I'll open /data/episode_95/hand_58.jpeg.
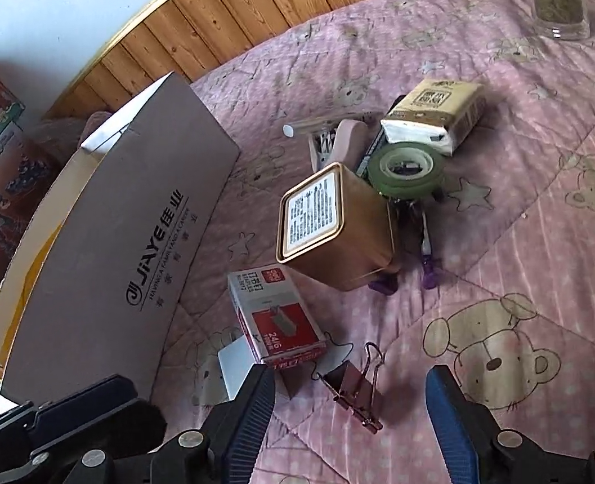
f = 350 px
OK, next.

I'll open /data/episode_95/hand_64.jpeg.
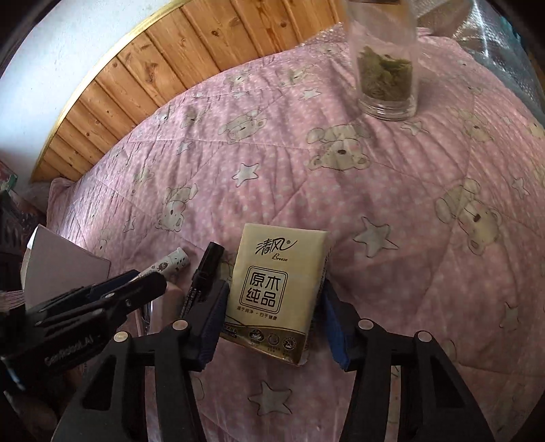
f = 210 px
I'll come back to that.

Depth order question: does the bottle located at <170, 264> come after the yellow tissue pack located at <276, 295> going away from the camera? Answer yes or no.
Yes

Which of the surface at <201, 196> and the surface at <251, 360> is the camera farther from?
surface at <201, 196>

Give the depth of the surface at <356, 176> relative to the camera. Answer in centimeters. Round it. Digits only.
15

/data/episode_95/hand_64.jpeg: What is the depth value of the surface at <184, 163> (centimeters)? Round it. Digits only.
24

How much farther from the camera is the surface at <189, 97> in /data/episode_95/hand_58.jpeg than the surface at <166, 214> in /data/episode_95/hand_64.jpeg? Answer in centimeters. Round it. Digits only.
10

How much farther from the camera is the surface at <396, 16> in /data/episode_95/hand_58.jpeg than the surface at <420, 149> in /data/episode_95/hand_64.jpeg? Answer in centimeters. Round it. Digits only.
29

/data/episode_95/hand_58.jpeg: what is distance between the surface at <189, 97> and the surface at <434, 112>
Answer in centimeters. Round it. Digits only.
23

